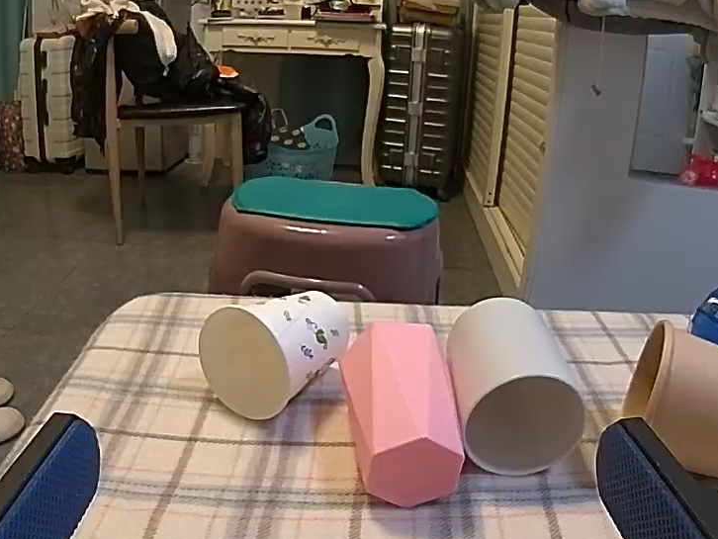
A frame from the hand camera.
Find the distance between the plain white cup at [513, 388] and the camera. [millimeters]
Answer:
304 mm.
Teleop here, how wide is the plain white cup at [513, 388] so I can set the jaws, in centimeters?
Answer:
6.6 cm wide.
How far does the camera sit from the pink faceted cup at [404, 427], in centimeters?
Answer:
Close to 28.8 cm.
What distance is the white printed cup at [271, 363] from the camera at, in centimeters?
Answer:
About 34.6 cm from the camera.
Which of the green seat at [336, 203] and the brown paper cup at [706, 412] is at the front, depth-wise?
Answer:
The brown paper cup is in front.
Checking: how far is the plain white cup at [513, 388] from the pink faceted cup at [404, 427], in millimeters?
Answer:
62 mm
